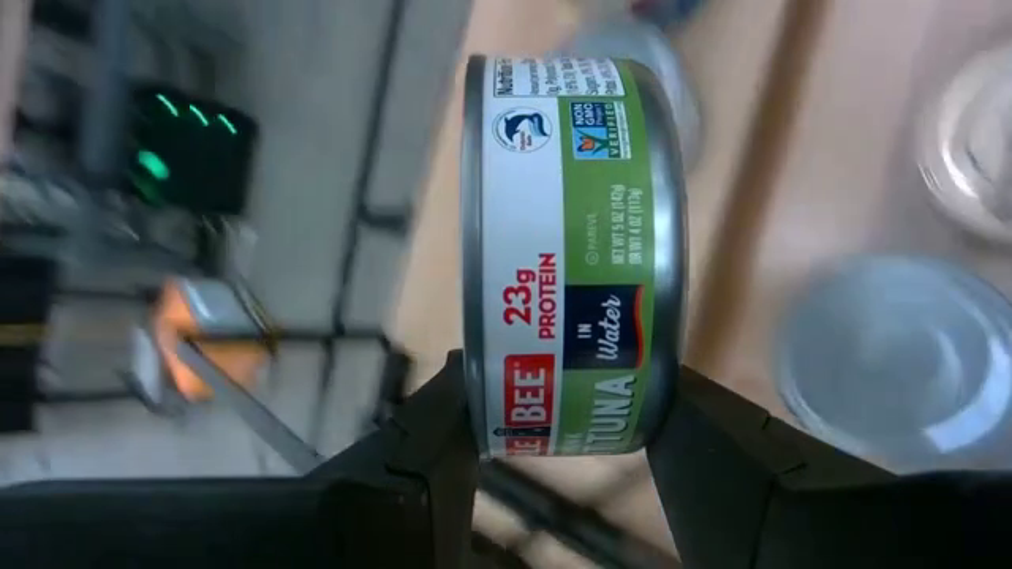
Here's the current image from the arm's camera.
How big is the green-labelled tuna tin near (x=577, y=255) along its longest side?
6.8 centimetres
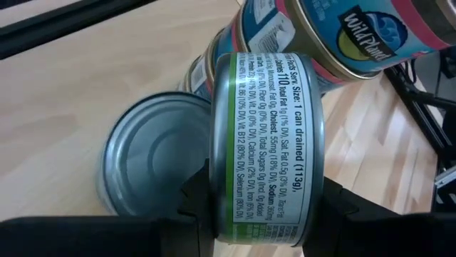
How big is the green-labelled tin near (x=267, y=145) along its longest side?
7.0 centimetres
